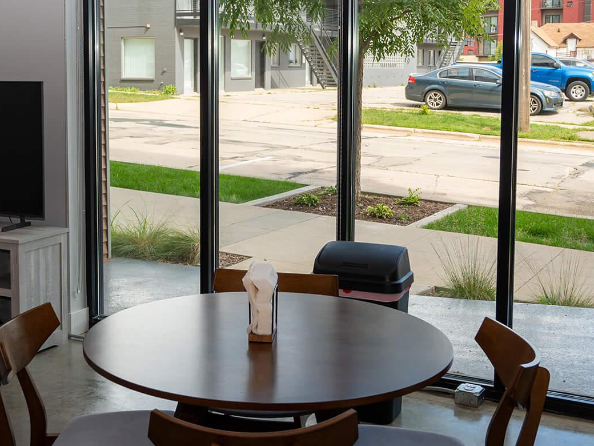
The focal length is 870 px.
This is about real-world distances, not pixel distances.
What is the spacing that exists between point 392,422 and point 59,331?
2.06 metres

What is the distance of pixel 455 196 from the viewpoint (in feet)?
14.3

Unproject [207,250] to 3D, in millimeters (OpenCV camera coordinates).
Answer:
(-498, 147, 4826)

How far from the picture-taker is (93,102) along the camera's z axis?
5.00 m

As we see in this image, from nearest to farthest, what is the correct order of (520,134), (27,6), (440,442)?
(440,442), (520,134), (27,6)

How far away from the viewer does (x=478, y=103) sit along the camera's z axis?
423cm

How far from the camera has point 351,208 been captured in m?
4.46

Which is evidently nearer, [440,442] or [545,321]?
[440,442]

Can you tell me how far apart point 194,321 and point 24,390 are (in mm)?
585

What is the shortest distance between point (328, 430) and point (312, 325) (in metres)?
0.85

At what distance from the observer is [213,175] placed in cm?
481

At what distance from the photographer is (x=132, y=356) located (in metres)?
2.54

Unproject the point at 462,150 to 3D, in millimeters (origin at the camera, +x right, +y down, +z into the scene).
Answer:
(795, -359, 4315)

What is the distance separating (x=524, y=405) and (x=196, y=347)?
93cm

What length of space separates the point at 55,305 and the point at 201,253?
2.95ft

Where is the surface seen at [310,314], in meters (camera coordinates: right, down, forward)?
(0.04, 0.31, 3.03)

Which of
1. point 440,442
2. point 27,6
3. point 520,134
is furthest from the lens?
point 27,6

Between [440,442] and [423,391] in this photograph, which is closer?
[440,442]

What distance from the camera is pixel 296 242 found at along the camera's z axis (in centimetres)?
471

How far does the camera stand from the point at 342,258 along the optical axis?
3933 mm

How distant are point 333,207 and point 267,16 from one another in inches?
42.2

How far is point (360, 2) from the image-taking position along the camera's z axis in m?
4.32
